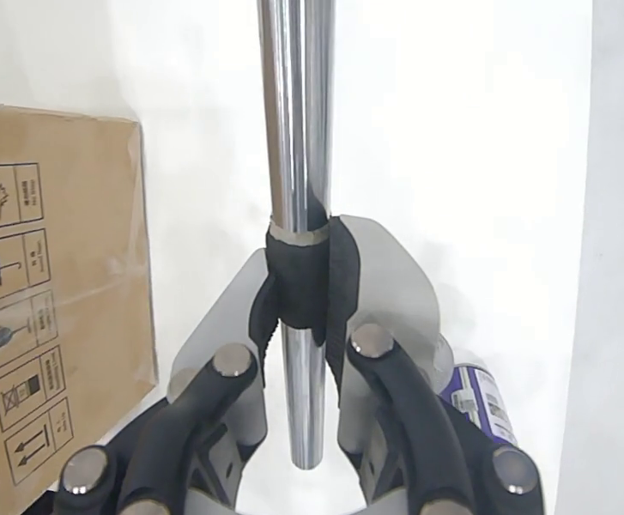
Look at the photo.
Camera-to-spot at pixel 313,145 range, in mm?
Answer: 99
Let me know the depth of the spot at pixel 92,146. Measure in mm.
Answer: 267
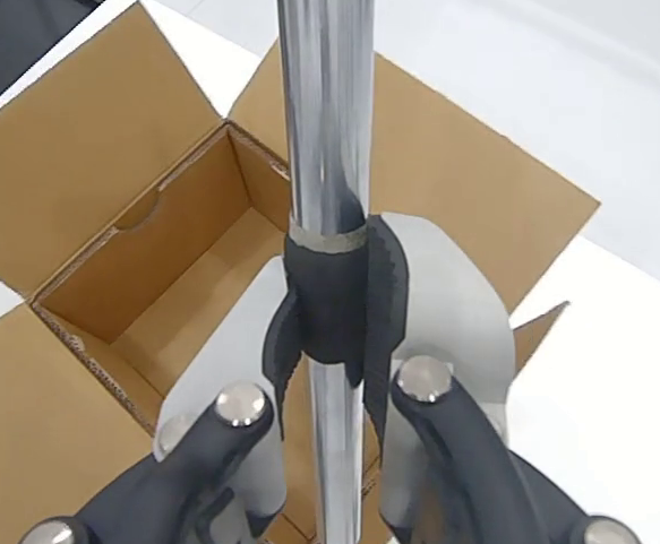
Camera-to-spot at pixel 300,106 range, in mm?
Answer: 99
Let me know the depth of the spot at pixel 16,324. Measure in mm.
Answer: 432
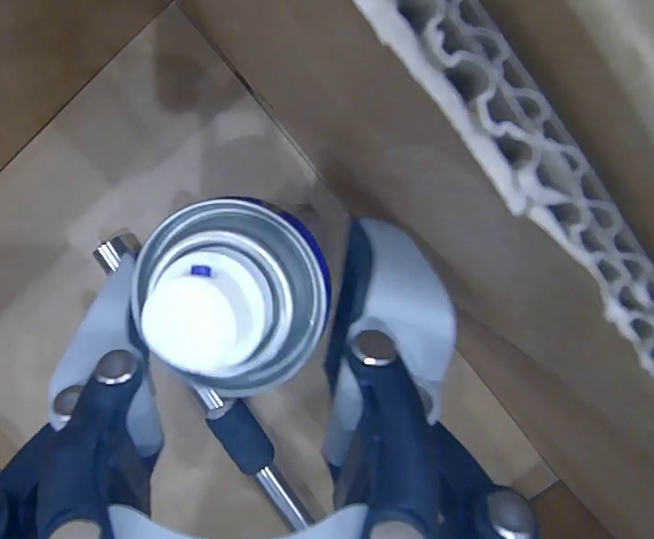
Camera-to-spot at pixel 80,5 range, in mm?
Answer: 122
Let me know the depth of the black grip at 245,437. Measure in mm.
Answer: 193
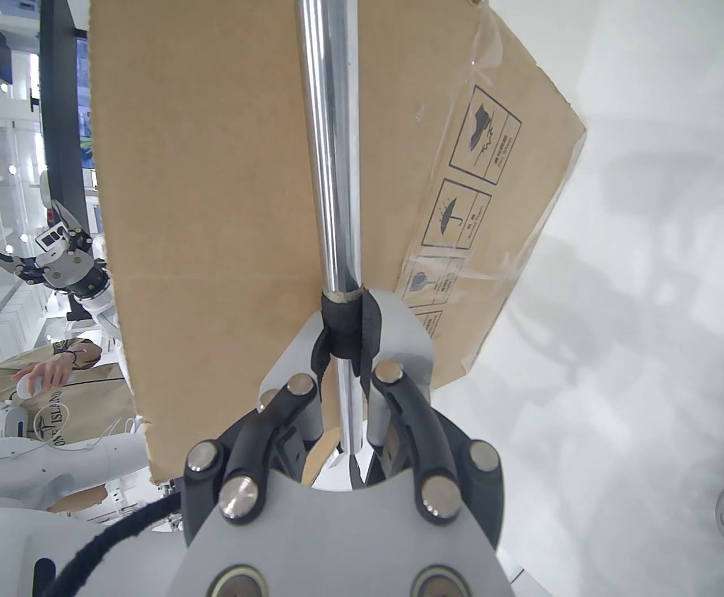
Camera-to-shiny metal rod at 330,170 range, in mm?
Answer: 83
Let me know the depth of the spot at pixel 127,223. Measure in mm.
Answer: 86
